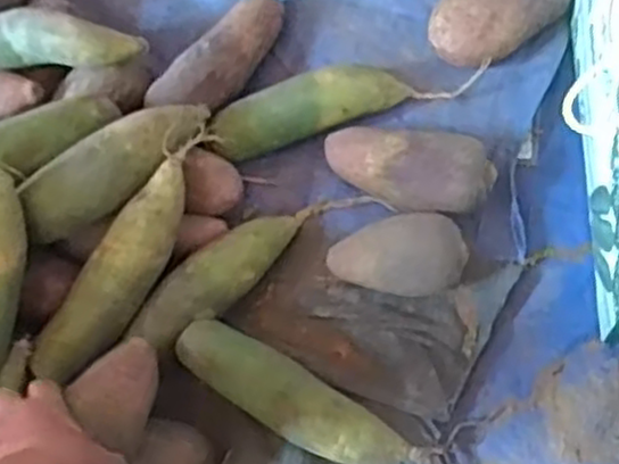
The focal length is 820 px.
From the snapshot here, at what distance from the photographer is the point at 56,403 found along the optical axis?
2.016 ft

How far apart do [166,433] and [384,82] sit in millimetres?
370

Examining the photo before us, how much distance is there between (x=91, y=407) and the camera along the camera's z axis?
63.6 centimetres

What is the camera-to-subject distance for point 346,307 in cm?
75.7

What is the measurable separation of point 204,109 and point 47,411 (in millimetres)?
319

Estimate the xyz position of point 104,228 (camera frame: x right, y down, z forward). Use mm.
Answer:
(-170, -2, 738)

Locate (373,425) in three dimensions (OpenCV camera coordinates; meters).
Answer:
(0.057, 0.165, 0.687)

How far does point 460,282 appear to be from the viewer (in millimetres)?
745

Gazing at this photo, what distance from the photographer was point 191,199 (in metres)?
0.775

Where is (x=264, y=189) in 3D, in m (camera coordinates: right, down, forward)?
(-0.039, -0.040, 0.819)

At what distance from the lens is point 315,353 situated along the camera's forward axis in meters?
0.746

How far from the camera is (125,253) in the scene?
71.9cm

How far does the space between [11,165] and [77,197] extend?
0.060 m

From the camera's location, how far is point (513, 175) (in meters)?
0.760

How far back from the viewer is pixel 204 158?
2.528 feet
